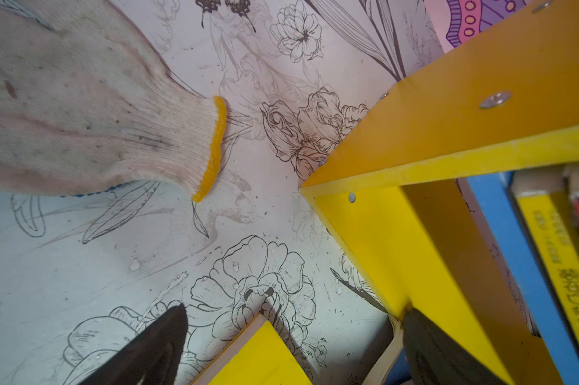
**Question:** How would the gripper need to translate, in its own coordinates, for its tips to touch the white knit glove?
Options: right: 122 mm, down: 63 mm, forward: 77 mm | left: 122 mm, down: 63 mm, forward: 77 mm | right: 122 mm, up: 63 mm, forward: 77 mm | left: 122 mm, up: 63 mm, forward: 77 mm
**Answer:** left: 122 mm, up: 63 mm, forward: 77 mm

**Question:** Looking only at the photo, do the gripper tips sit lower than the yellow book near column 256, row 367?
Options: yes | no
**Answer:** no

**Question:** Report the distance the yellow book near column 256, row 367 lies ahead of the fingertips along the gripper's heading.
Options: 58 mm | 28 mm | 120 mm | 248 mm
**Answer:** 28 mm

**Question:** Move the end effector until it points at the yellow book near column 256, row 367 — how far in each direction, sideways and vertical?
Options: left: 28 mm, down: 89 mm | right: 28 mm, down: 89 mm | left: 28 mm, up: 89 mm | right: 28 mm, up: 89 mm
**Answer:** left: 28 mm, down: 89 mm

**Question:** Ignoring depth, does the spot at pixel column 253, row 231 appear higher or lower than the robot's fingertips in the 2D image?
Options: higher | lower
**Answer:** higher

